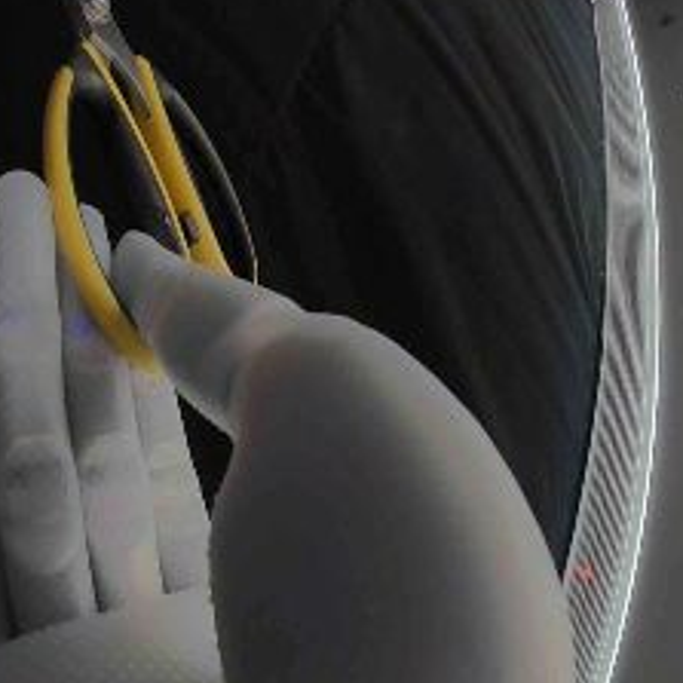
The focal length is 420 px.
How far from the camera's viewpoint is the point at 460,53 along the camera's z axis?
1.056 metres

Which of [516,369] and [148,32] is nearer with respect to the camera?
[148,32]

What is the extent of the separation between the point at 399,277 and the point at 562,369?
797 mm

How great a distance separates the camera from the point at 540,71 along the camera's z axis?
1.411m

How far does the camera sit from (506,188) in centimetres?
113.3

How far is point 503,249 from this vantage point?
1092mm

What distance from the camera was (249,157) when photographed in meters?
0.624

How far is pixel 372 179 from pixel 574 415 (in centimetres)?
103.7

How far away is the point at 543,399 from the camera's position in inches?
47.55

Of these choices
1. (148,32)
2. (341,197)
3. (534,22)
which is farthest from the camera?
(534,22)

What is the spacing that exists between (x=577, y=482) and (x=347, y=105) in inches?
49.58

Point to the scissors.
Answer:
(127, 169)

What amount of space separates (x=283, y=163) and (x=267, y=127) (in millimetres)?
56

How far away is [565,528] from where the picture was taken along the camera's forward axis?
1.295 metres

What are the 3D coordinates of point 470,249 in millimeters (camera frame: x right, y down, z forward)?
(314, -178, 988)

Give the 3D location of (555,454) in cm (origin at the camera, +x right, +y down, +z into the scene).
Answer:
(70.7, 27.2, 125.5)

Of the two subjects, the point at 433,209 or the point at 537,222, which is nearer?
the point at 433,209

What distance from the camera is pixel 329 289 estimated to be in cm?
70.9
